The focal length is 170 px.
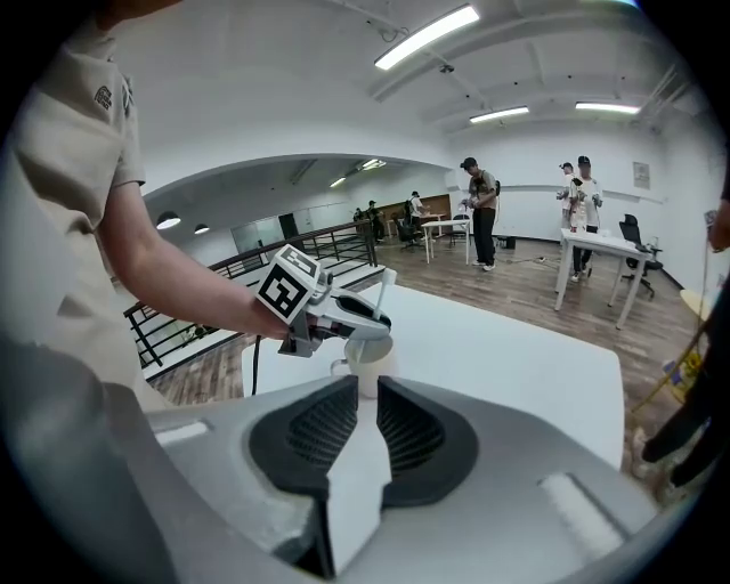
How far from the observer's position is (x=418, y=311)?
510 millimetres

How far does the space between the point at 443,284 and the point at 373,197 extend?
423.4 cm

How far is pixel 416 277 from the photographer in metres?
2.747

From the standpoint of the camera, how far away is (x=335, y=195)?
5.013 metres

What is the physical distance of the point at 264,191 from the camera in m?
4.310

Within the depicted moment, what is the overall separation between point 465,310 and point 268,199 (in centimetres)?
590.0

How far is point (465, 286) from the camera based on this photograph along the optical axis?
2.152 meters

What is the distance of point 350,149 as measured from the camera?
2.358 meters

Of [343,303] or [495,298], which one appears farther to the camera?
[495,298]

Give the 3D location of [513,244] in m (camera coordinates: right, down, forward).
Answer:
(3.366, -1.084, 3.166)

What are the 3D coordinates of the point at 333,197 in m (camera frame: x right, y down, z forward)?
(-1.054, -2.983, 5.009)

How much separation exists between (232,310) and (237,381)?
1658 mm

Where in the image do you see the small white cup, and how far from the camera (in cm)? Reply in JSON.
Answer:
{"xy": [367, 364], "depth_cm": 23.8}

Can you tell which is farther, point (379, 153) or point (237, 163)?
point (379, 153)

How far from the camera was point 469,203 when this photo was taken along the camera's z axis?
7.080 ft

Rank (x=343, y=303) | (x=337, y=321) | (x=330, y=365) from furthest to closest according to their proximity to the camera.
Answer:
(x=330, y=365)
(x=343, y=303)
(x=337, y=321)

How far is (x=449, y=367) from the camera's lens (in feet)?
1.011

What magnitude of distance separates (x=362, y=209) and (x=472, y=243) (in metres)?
3.460
